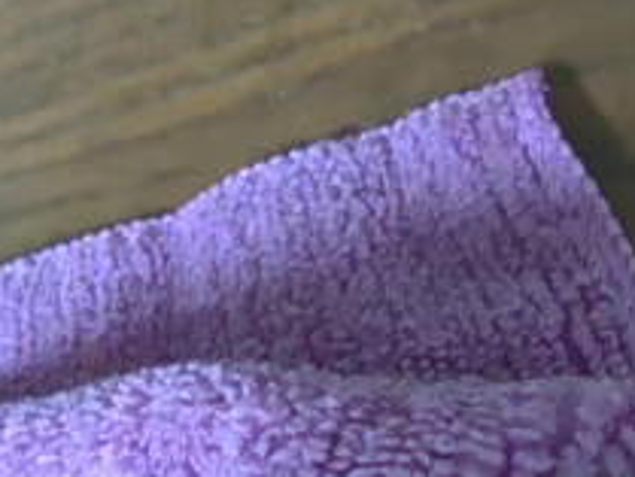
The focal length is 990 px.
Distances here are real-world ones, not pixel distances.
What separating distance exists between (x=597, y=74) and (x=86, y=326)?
0.296ft

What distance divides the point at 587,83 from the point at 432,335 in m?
0.04

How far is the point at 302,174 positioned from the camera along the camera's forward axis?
15.3cm

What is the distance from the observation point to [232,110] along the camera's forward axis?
0.16m

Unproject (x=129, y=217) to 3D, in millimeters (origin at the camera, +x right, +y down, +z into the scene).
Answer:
(-32, -3, 169)

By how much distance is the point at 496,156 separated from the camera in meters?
0.14

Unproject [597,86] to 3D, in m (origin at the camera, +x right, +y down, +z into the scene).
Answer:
(0.039, -0.021, 0.137)

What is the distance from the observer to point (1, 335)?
172 mm

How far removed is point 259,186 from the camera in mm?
156

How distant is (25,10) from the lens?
192 mm

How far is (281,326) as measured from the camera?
149 millimetres

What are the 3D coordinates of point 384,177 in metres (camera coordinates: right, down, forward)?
(0.010, -0.009, 0.146)

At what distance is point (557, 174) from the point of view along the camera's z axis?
0.13m

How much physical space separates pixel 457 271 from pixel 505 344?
13 mm

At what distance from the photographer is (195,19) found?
0.565 feet

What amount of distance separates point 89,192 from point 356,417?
0.09 m

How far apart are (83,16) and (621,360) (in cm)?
11.6

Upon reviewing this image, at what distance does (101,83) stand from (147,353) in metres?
0.05
